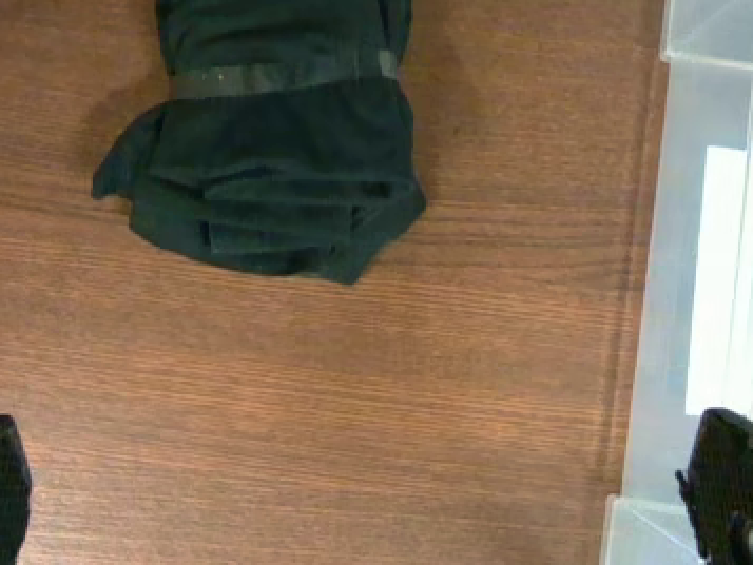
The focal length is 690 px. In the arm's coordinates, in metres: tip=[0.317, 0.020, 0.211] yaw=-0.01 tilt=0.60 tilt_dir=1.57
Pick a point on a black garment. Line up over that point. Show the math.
Black garment: pixel (262, 167)
Going straight down, the gripper lands at: (365, 350)
Error right in the picture ≈ -0.044 m
Error up in the picture ≈ 0.078 m
Picture right, in the arm's axes = (cos(yaw), sin(yaw)) = (cos(-0.01), sin(-0.01)) = (1.000, -0.010)
Picture up, in the arm's axes = (-sin(yaw), cos(yaw)) = (0.010, 1.000)
Move = error right × picture right + error up × picture up = -0.044 × (1.000, -0.010) + 0.078 × (0.010, 1.000) = (-0.043, 0.078) m
Target = tip + move = (0.317, 0.020) + (-0.043, 0.078) = (0.274, 0.098) m
Length of the move = √((-0.043)² + 0.078²) = 0.089 m
Lined up already (within 0.02 m)? 0.089 ≥ 0.02, so no
